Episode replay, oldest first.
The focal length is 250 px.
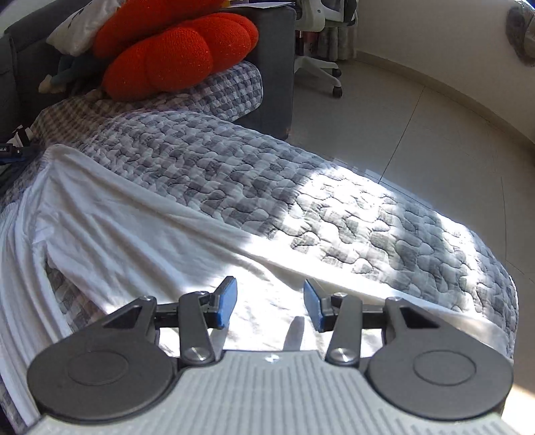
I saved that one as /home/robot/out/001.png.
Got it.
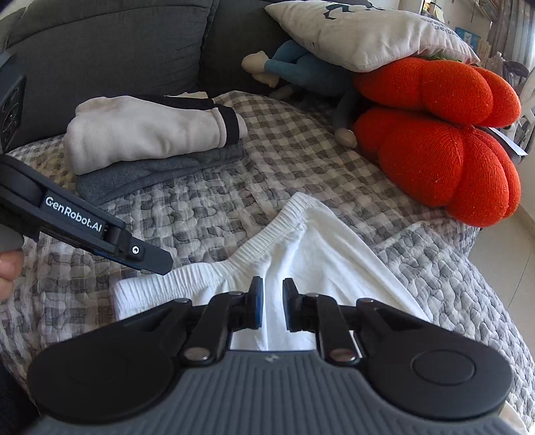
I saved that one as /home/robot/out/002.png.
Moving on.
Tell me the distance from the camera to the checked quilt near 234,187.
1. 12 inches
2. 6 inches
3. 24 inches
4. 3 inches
1. 12 inches
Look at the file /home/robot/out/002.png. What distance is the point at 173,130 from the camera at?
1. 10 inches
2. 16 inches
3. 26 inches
1. 10 inches
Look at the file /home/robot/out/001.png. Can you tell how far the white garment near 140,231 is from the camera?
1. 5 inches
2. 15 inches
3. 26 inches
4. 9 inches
4. 9 inches
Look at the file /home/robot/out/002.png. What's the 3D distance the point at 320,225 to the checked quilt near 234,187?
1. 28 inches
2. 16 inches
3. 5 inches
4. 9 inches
3. 5 inches
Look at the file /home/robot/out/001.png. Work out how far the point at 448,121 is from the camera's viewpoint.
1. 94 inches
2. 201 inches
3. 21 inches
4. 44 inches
4. 44 inches
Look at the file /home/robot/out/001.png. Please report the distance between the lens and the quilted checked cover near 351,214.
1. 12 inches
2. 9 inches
2. 9 inches
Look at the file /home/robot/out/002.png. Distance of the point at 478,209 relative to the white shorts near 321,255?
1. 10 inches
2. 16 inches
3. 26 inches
1. 10 inches
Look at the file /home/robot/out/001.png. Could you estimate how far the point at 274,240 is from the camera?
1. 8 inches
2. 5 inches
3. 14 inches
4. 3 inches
1. 8 inches
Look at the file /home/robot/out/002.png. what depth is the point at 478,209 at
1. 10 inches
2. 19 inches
1. 10 inches
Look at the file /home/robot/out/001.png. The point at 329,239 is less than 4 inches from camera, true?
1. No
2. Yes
1. No
